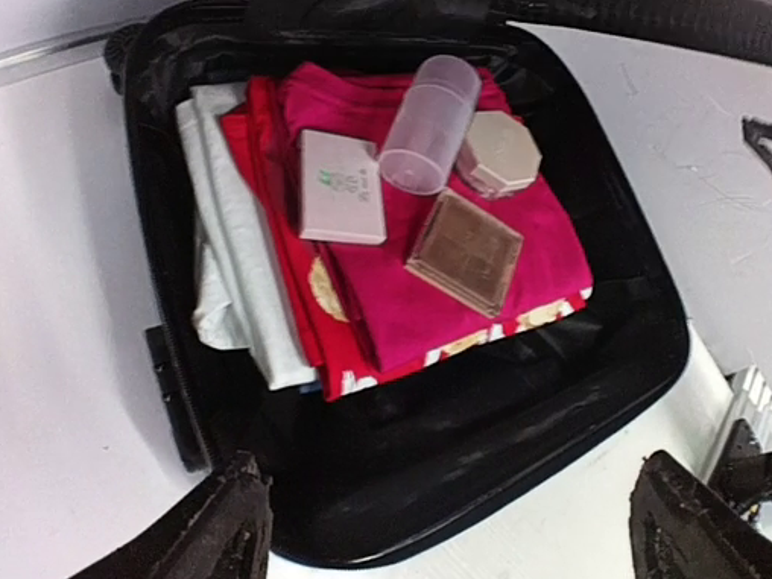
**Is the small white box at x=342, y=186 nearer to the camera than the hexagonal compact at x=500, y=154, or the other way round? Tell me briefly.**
The small white box.

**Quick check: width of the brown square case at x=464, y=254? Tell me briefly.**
About 6.6 cm across.

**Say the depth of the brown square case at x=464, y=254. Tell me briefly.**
Somewhere near 33.7 cm.

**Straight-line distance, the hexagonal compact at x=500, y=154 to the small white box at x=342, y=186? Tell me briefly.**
About 12.5 cm apart.

